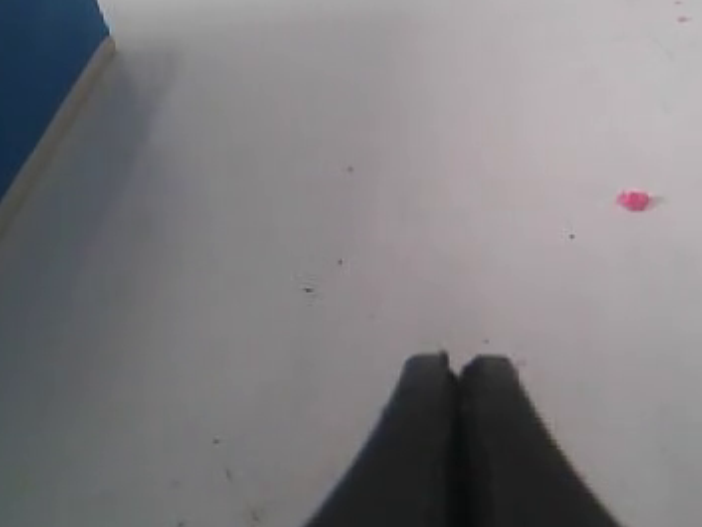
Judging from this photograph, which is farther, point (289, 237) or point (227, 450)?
point (289, 237)

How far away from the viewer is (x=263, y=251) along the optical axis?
1.150ft

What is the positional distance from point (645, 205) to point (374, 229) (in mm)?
95

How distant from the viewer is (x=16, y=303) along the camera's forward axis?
1.165 ft

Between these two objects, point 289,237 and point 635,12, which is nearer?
point 289,237

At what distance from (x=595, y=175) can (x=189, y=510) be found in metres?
0.176

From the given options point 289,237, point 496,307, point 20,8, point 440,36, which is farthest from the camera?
point 440,36

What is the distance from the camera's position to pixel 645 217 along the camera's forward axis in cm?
32.8

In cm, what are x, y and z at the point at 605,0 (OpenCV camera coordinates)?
(11.4, -11.8, 42.4)

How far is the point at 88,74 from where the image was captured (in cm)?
44.5

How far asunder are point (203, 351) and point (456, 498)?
0.238m

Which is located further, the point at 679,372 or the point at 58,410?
the point at 58,410

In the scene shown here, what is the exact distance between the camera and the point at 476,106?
0.387m

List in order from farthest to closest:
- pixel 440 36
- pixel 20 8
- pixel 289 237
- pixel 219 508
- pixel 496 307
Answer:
pixel 440 36 → pixel 20 8 → pixel 289 237 → pixel 496 307 → pixel 219 508

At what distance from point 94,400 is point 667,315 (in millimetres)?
179

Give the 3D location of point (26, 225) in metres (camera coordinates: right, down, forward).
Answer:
(-0.121, -0.015, 0.384)

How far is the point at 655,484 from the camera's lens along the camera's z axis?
26.2cm

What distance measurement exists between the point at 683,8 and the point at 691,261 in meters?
0.153

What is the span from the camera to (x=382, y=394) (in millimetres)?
298

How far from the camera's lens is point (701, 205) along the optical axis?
32.8cm

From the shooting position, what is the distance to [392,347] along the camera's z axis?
31.0 cm

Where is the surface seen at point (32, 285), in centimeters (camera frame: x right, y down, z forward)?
(-11.0, 0.7, 36.0)

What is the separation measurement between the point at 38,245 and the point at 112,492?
0.383ft
